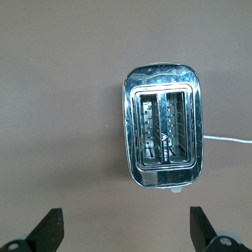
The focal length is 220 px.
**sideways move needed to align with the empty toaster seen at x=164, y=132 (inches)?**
Right by 2.3 inches

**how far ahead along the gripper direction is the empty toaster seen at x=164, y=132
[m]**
0.265 metres

